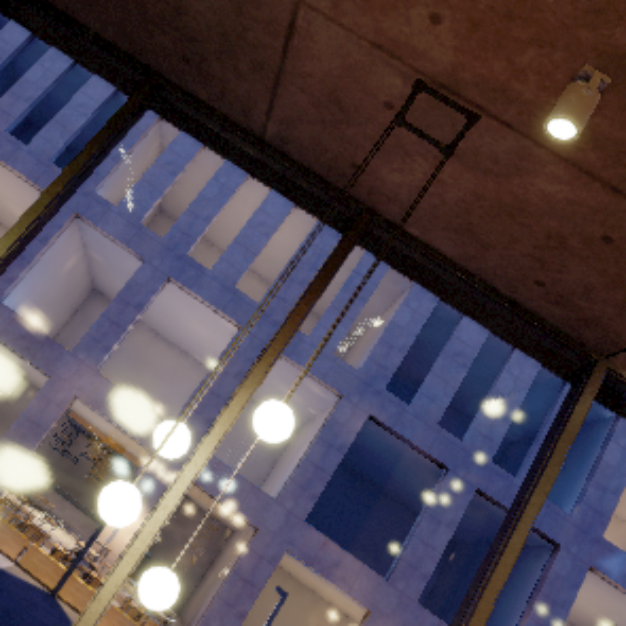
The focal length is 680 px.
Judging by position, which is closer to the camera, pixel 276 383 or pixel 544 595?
pixel 544 595

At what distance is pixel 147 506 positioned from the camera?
20153 mm

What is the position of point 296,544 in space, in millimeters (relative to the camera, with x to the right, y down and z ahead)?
(-675, 6935, 20837)

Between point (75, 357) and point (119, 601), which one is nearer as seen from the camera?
point (119, 601)

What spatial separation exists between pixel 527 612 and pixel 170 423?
21.6 meters

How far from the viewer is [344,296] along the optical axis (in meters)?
23.7

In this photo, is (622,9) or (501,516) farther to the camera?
(501,516)

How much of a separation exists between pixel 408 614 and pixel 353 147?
1921 centimetres

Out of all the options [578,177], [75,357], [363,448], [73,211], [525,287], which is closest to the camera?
[578,177]

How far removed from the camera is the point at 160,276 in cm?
2240

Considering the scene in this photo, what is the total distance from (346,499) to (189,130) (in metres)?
25.8

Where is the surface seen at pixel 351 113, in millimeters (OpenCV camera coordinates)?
(218, -1313, 4492)

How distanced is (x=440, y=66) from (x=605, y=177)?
1060 millimetres

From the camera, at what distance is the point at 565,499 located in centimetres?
2427

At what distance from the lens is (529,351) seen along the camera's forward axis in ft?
19.0

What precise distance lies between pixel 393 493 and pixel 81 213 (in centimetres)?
1693

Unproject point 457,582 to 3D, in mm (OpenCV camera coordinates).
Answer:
(5249, 10274, 27502)

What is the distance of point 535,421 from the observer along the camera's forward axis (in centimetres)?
2858

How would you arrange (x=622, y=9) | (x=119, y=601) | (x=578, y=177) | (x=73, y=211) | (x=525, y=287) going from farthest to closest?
(x=73, y=211) → (x=119, y=601) → (x=525, y=287) → (x=578, y=177) → (x=622, y=9)

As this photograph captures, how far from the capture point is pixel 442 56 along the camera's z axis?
374 cm

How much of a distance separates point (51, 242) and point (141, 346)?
8.41 m

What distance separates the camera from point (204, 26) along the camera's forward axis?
4.51 m

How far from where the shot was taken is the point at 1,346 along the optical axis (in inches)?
861
